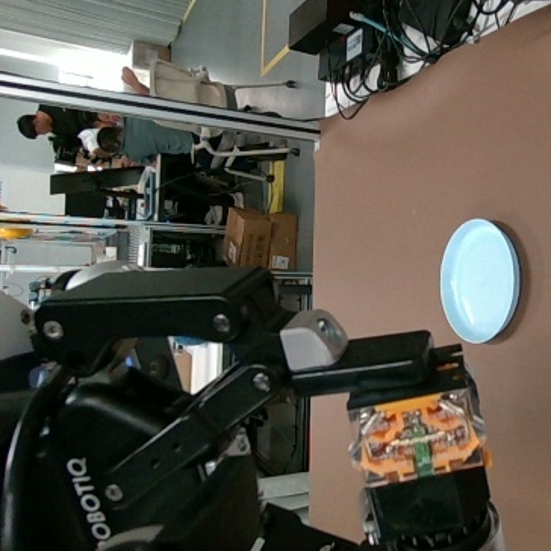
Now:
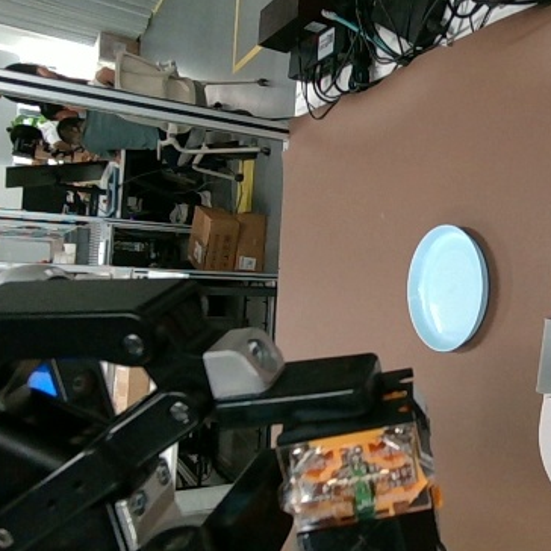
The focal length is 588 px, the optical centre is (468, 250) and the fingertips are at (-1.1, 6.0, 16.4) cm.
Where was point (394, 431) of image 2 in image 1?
[448, 396]
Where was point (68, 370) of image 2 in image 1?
[147, 355]
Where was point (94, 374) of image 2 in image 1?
[166, 359]
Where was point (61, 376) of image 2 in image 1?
[140, 361]
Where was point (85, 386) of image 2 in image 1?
[159, 370]
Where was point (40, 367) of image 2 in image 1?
[134, 346]
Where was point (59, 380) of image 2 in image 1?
[140, 364]
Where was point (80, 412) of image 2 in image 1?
[170, 386]
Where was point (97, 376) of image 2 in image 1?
[169, 361]
